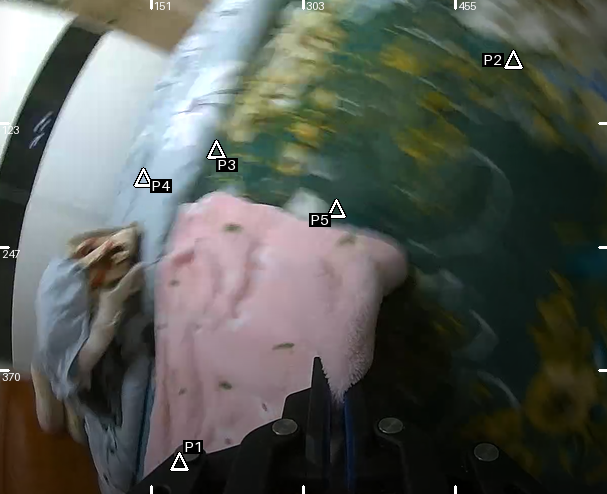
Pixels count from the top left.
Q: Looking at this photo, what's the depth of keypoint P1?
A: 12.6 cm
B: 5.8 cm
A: B
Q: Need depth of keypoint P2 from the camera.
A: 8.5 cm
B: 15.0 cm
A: B
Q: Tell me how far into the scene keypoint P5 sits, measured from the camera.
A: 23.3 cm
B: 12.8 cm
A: A
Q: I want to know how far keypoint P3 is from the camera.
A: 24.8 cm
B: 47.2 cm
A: B
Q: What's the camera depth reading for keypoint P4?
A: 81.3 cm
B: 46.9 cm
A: A
